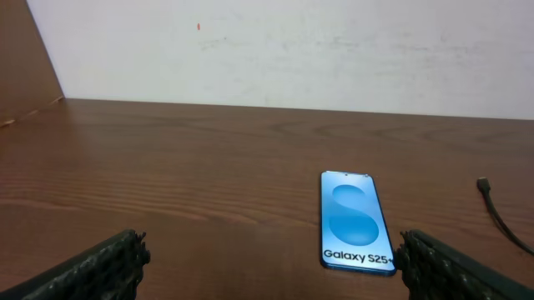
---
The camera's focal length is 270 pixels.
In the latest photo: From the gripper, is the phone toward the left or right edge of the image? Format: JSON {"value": "right"}
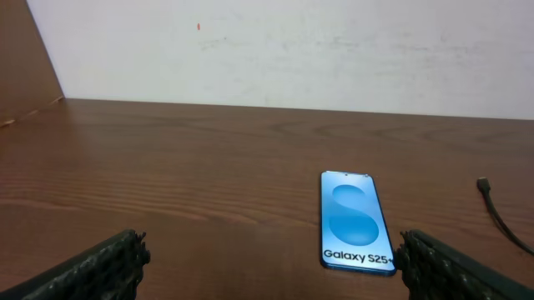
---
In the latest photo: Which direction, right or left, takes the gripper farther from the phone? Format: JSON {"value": "left"}
